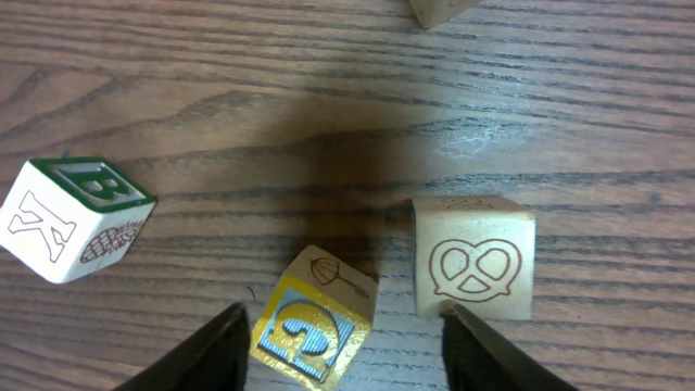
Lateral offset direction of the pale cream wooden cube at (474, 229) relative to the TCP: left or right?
Right.
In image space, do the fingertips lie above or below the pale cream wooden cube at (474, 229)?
Below.
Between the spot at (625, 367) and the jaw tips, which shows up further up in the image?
The jaw tips.
